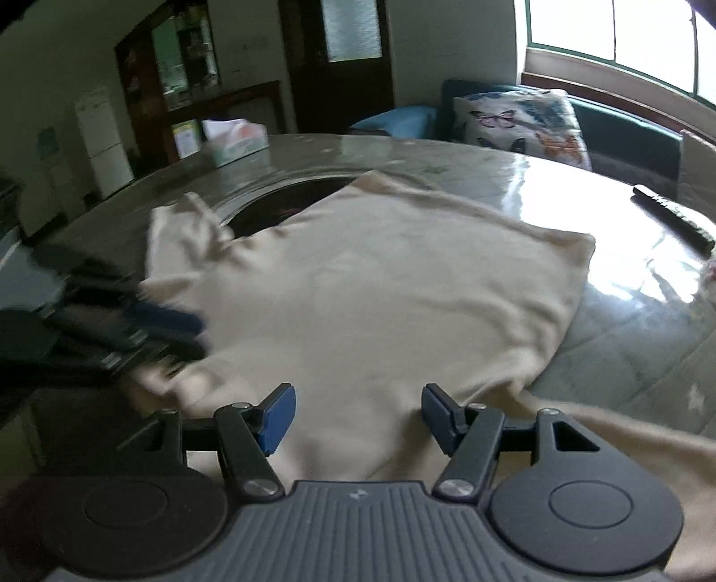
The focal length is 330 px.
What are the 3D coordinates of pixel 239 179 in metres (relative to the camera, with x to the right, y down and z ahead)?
(-0.194, -0.214, 0.487)

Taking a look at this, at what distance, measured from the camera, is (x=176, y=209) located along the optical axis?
16.23 inches

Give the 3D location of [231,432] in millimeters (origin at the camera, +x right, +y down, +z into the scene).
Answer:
(-33, 31, 77)

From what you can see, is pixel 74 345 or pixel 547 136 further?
pixel 547 136

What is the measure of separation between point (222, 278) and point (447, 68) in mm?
1954

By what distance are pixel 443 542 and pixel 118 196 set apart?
84.1 centimetres

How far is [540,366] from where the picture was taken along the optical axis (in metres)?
0.17

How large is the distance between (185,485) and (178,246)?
34.5cm

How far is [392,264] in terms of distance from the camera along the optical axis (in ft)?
0.86

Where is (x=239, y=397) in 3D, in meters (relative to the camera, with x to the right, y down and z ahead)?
(-0.066, 0.048, 0.172)

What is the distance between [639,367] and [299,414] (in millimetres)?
220

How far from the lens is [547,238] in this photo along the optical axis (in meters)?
0.27

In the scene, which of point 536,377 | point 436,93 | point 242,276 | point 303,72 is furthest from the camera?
point 303,72

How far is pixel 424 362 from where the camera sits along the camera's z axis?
185 millimetres

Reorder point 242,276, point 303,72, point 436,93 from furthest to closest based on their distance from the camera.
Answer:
point 303,72 > point 436,93 > point 242,276

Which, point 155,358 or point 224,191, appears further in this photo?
point 224,191

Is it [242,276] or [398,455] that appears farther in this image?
[242,276]

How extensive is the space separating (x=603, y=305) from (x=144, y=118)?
480.9 cm

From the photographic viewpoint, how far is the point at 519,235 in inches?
10.83

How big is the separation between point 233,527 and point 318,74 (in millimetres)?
2852

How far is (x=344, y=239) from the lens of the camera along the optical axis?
30.1 centimetres

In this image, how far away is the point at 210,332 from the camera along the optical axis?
0.22 metres

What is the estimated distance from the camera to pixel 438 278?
0.789 ft
